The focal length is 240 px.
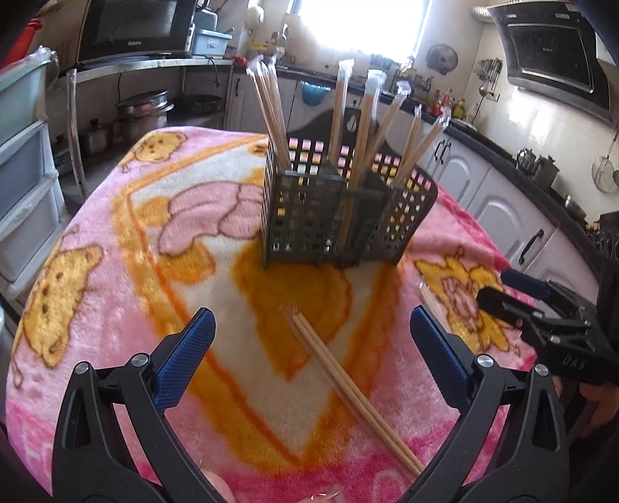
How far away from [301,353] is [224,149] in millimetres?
434

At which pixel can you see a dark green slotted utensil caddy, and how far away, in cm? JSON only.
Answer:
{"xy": [341, 217], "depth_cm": 22.8}

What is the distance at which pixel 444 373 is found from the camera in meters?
0.07

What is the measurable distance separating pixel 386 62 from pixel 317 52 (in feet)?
1.89

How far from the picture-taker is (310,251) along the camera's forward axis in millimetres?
250

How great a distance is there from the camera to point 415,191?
223mm

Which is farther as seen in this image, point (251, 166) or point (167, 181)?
point (251, 166)

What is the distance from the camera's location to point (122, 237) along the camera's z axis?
22.2 centimetres

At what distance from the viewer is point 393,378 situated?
0.18 metres

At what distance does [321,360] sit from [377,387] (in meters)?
0.06

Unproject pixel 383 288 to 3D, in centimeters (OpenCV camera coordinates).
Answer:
(8.5, 4.8, 25.9)

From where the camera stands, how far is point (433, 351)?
83 millimetres

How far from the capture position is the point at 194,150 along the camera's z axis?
1.397 ft

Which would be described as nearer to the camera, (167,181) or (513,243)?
(167,181)

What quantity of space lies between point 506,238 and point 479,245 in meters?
0.37

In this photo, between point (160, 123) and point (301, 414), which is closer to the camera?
point (301, 414)

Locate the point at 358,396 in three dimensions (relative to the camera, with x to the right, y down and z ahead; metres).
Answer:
(0.040, 0.119, 0.160)

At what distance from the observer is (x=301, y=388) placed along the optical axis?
0.16 metres
